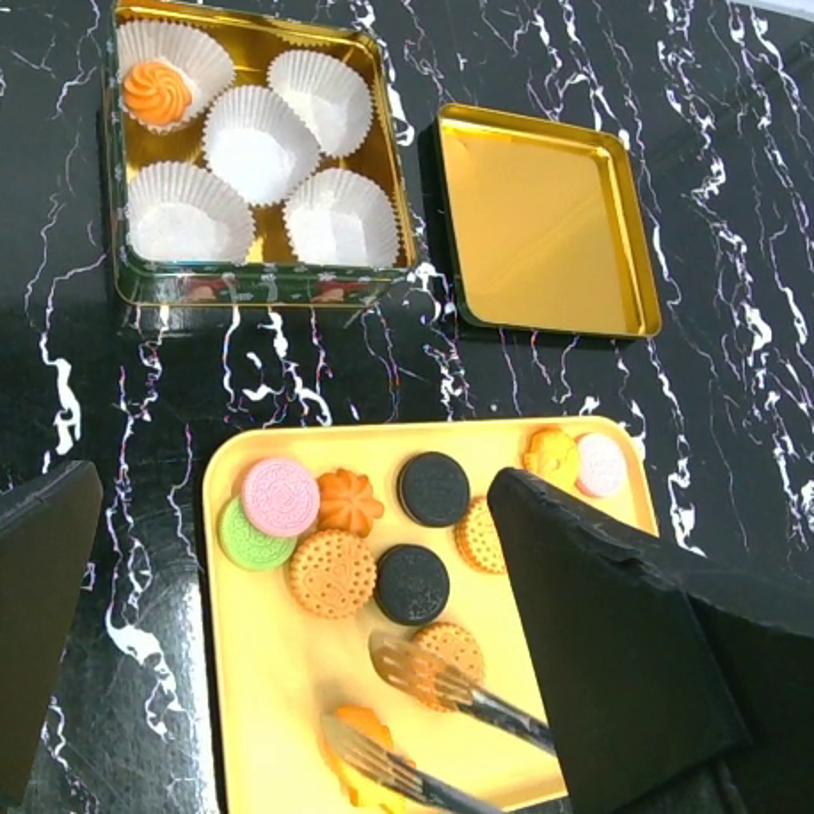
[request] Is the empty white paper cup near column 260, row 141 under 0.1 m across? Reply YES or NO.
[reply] YES
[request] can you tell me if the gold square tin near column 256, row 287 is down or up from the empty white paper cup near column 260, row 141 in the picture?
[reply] down
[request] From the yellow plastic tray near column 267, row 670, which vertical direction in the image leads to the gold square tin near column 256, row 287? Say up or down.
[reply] up
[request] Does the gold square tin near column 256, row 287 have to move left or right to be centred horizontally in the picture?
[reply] right
